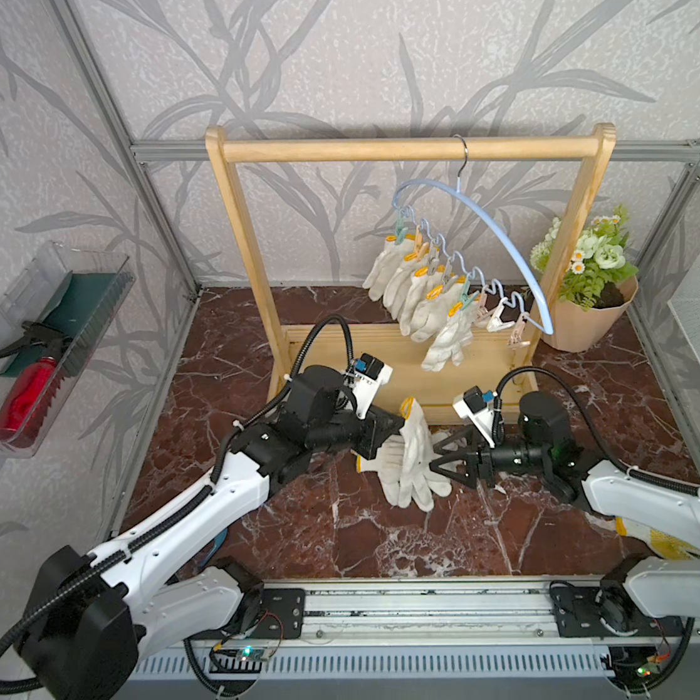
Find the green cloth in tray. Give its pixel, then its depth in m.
(73, 313), 0.738 m
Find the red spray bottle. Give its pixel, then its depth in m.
(20, 417), 0.571 m
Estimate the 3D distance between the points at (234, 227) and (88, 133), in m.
0.422
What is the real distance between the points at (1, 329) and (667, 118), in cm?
122.9
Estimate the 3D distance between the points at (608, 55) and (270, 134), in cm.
66.6
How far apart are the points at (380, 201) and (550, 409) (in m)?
0.635
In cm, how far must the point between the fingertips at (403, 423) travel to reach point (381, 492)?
19.6
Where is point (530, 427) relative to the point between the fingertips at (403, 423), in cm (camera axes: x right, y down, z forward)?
18.5, -1.2, -8.0
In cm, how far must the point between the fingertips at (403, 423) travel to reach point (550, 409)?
23.4
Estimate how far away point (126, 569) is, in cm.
42.1
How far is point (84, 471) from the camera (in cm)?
85.0
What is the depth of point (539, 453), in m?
0.682
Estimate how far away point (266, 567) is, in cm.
79.8
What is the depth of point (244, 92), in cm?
88.8
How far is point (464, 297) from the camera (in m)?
0.763
